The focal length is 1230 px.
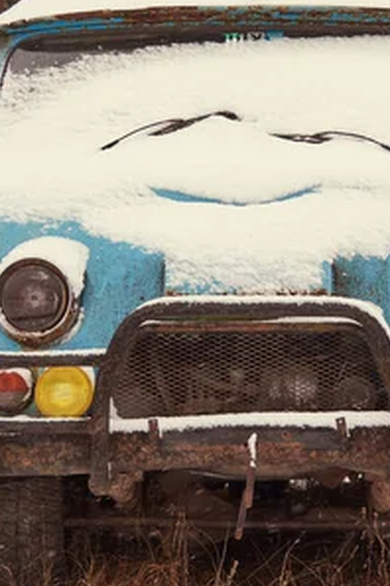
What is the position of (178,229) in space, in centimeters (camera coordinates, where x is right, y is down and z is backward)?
(-5, -19, -363)

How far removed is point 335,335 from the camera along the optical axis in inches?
142

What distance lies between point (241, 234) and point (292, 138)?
0.74 m

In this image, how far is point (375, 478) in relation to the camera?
356cm

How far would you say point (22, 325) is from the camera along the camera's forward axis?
359 cm

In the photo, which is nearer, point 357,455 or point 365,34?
point 357,455

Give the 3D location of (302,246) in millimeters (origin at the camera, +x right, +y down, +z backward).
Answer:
(314, -135, -3569)

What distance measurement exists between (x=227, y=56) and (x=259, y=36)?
15 cm

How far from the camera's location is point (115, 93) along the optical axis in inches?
176

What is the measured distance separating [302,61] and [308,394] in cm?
145

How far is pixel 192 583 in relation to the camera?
4.18m

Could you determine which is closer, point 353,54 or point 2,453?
point 2,453

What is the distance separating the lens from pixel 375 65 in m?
4.48

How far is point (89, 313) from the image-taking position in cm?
360

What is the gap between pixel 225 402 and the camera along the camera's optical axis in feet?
12.0

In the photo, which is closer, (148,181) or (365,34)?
(148,181)

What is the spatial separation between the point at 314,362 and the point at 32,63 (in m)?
1.80

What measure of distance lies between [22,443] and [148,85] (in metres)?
1.53

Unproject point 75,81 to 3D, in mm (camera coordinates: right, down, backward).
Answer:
(-447, -793, -4582)

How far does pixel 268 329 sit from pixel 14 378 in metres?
0.76

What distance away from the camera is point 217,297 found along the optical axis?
347 centimetres
